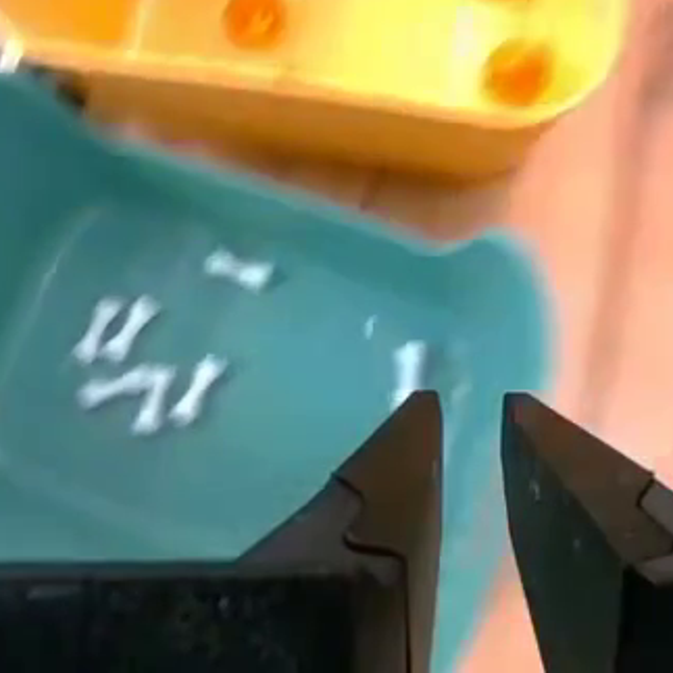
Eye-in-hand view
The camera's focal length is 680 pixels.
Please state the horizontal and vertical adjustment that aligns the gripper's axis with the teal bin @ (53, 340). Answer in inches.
Go 5.9 inches to the left and 1.8 inches down.

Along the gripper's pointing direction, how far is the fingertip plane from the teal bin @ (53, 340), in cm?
Something like 14.2 centimeters.

